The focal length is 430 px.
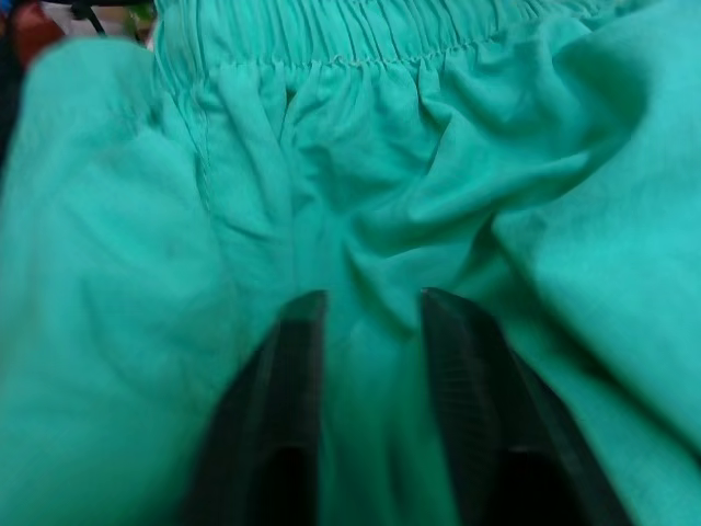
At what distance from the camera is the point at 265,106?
12.8 cm

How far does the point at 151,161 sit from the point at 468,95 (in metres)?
0.088

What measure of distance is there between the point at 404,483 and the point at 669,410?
0.164ft

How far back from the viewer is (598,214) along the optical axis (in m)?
0.083

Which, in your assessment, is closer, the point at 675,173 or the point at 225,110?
the point at 675,173

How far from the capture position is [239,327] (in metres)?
0.100

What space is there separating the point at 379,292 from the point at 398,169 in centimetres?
3.7

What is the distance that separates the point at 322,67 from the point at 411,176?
42 mm

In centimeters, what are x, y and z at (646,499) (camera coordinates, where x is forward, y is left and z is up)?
(6.9, -4.8, -3.9)

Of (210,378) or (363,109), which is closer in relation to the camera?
(210,378)

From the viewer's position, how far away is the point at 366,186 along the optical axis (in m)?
0.122

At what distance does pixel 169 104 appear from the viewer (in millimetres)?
121

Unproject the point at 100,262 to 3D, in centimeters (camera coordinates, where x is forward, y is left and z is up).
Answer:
(8.8, 5.2, 0.0)

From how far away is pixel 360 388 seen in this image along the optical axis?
104 millimetres

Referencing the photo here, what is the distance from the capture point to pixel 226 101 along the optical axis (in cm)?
12.3

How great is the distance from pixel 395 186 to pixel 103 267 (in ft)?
0.249

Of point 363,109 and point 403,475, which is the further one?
point 363,109

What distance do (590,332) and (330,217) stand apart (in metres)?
0.071

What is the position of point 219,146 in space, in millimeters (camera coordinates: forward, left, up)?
(119, 36, 32)

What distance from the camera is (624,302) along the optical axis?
0.076 meters

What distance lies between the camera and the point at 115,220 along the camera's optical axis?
95 millimetres
